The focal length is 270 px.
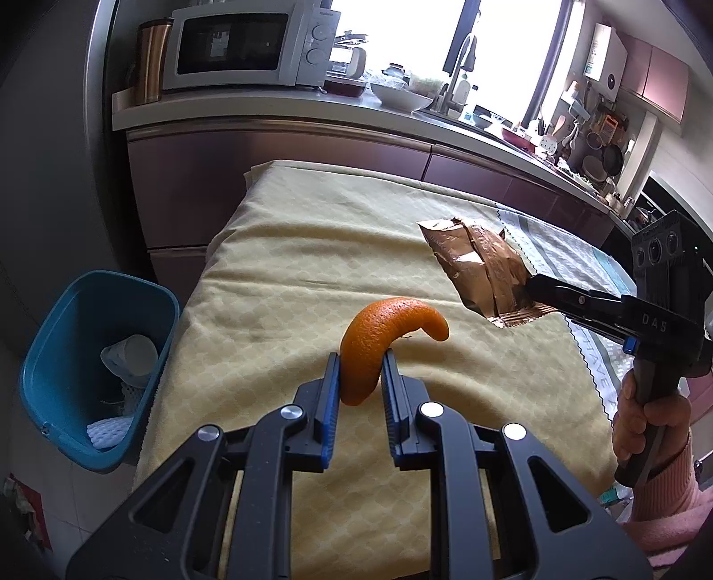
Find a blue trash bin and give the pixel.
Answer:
(84, 357)

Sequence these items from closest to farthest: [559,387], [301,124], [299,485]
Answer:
[299,485] → [559,387] → [301,124]

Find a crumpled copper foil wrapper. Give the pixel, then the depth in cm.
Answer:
(479,263), 16.6 cm

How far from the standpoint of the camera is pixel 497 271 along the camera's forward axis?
16.3 centimetres

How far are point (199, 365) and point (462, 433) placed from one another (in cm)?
14.6

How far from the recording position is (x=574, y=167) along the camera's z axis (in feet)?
4.558

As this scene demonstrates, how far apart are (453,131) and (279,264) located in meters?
0.608

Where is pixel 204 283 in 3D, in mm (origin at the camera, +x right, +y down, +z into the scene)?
(-118, -4, 187)

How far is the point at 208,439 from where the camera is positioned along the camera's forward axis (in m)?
0.062

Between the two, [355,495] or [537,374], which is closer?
[355,495]

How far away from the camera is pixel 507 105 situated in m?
1.203

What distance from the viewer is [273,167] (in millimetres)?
353

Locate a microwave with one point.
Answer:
(245, 45)

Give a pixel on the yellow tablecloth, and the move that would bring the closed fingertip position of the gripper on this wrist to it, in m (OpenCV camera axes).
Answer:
[311,277], offset (-0.038, -0.044, 0.087)

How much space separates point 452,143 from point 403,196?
15.00 inches

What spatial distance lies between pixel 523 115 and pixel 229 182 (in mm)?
1780

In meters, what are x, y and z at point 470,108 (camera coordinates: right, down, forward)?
(0.545, -0.882, 1.053)

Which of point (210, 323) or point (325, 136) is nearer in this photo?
point (210, 323)

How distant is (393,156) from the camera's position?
1.971 feet

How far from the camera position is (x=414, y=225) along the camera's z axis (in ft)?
1.053

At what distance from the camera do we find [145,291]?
22.6cm
